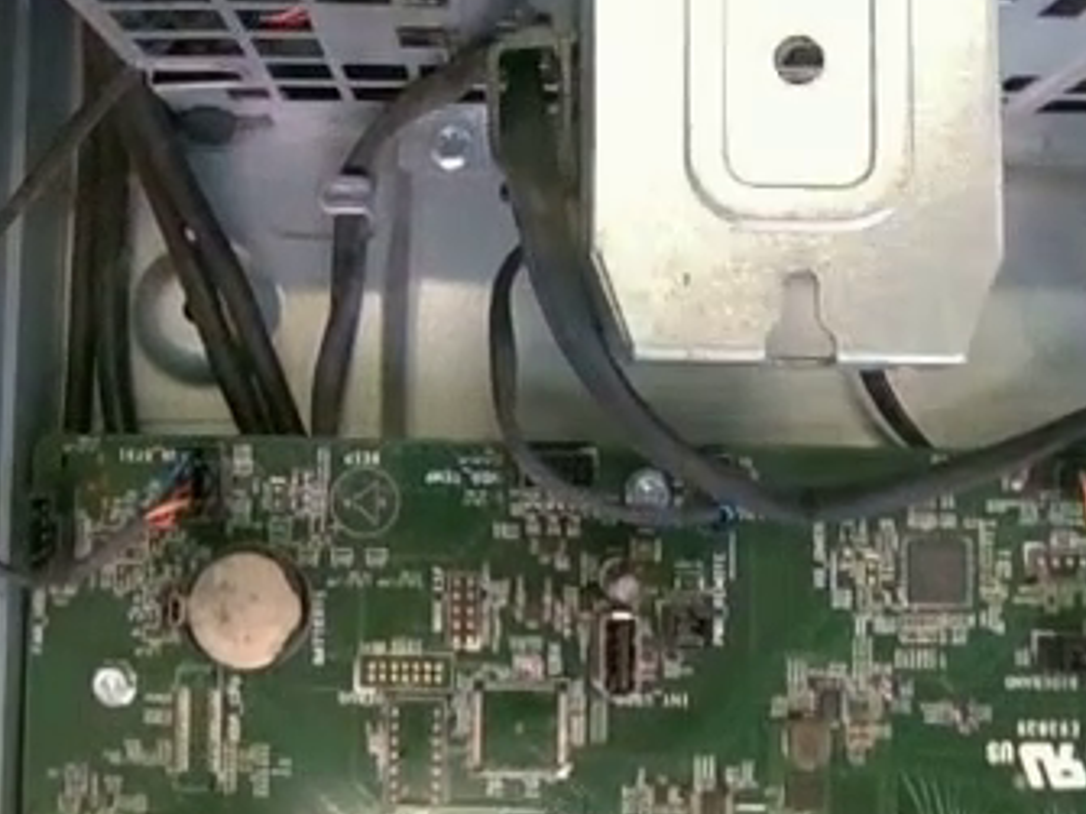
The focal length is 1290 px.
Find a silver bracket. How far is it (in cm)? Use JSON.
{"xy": [792, 34], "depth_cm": 15.2}
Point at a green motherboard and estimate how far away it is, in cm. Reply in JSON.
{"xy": [951, 715], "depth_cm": 22.7}
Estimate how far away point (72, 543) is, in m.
0.231
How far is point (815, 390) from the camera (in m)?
0.244
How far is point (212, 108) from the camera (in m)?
0.244
